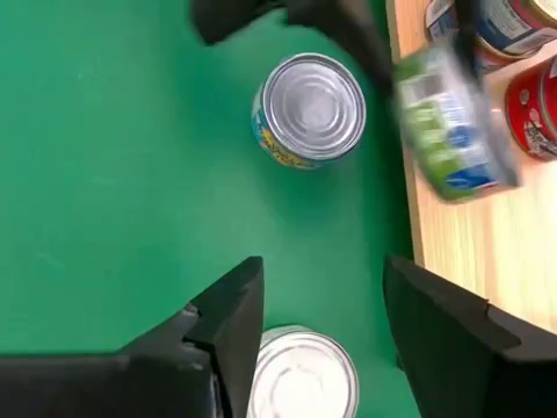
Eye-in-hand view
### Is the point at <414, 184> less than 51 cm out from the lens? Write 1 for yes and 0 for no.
1

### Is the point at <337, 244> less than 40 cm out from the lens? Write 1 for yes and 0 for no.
1

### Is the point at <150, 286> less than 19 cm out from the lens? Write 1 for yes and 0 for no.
0

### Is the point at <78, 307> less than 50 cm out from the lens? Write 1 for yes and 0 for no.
1

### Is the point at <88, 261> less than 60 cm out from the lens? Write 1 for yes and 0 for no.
1

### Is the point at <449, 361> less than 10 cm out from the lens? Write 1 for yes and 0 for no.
1

